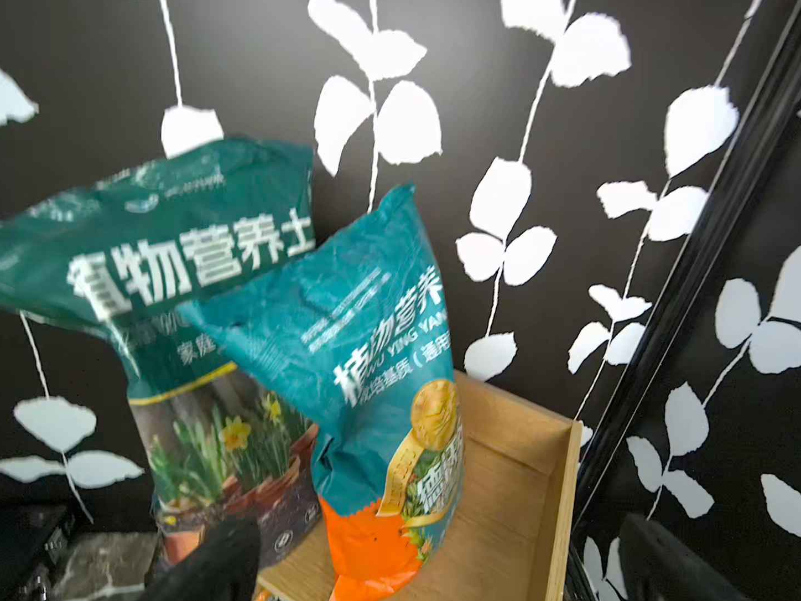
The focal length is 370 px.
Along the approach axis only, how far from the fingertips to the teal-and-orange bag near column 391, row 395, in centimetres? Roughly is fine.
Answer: ~17 cm.
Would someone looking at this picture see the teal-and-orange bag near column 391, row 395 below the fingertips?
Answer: No.
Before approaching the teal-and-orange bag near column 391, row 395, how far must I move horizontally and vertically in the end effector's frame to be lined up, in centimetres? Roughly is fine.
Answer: 3 cm to the left; 8 cm down.
